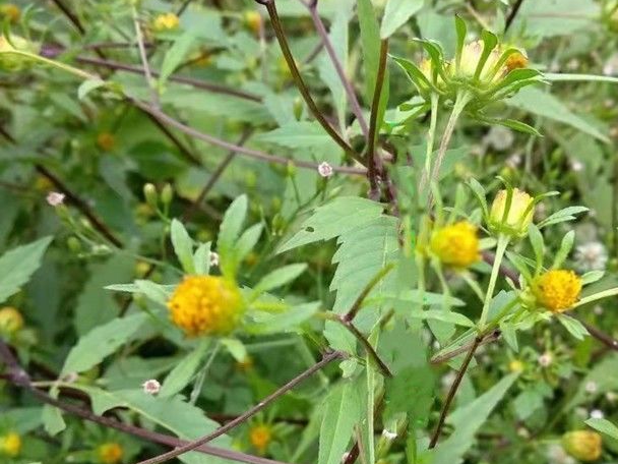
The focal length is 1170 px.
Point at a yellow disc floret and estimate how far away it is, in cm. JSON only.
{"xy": [205, 305], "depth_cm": 19.4}
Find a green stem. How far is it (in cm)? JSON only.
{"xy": [493, 279], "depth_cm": 20.8}
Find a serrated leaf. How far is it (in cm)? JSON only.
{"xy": [334, 436], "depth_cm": 21.5}
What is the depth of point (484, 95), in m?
0.225
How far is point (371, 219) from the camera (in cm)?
23.1
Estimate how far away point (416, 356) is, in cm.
23.2
